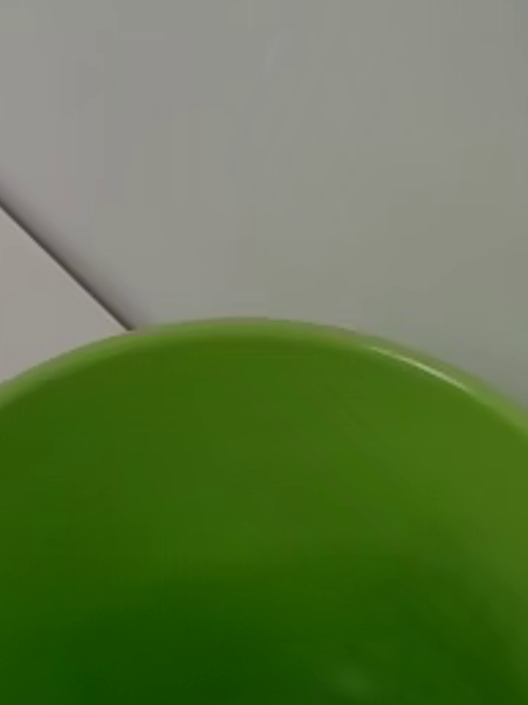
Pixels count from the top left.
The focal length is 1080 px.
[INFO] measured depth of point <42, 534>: 10in
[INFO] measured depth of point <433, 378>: 9in
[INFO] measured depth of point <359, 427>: 10in
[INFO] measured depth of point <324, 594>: 12in
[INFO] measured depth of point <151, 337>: 9in
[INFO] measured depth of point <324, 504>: 11in
